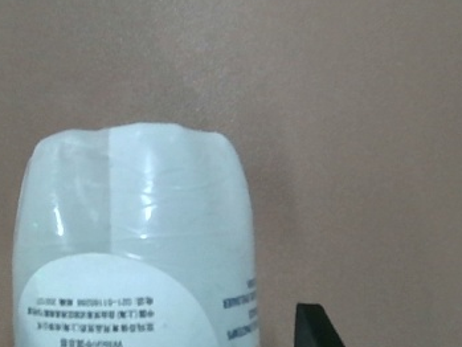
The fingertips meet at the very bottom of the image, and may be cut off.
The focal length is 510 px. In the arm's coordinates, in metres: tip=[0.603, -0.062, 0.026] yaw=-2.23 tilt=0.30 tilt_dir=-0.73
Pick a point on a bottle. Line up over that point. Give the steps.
Bottle: at (135, 292)
Going straight down, the gripper lands at: (144, 333)
Offset right in the picture ~ 0.001 m
Offset up in the picture ~ 0.016 m
Picture right, in the arm's axes = (cos(yaw), sin(yaw)) = (cos(-2.23), sin(-2.23)) = (-0.612, -0.790)
Picture up, in the arm's axes = (-sin(yaw), cos(yaw)) = (0.790, -0.612)
Move = offset right * picture right + offset up * picture up = 0.001 * (-0.612, -0.790) + 0.016 * (0.790, -0.612) = (0.012, -0.011) m
Goal = tip + move = (0.603, -0.062) + (0.012, -0.011) = (0.615, -0.073) m
Length of the move = sqrt(0.012**2 + (-0.011)**2) = 0.016 m
Lined up before moving (within 0.02 m)? 0.016 < 0.02, so yes
